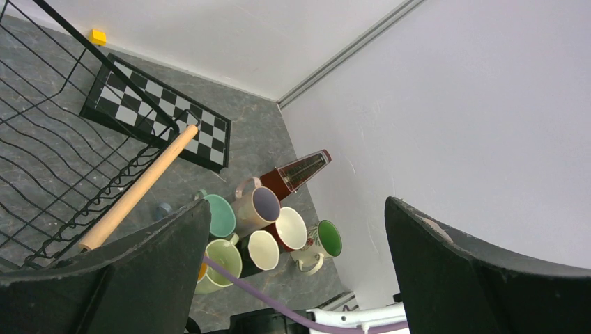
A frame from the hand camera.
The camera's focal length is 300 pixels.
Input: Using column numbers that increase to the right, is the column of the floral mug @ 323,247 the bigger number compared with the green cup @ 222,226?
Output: Yes.
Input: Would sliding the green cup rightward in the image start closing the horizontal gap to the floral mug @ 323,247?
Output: Yes.
